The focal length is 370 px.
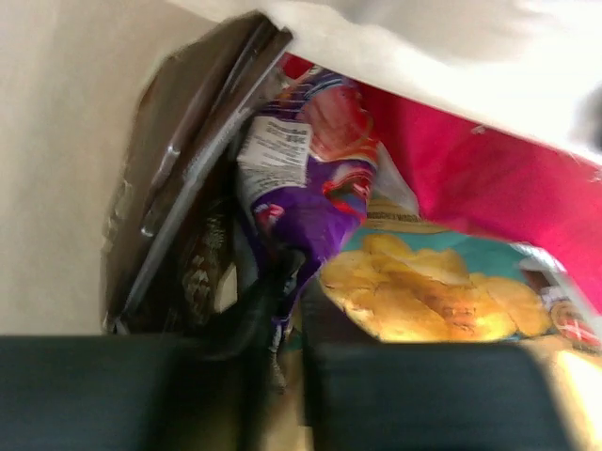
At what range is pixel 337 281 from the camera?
191mm

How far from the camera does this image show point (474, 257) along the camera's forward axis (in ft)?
0.689

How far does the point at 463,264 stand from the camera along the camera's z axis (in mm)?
208

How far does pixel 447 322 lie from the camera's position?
0.184m

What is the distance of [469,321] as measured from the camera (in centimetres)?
18.4

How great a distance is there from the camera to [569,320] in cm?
18.1

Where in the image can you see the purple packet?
(310,208)

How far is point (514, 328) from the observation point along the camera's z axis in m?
0.179

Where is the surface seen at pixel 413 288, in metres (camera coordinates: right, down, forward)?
(0.057, 0.032, 0.195)

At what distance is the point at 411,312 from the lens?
0.186 metres
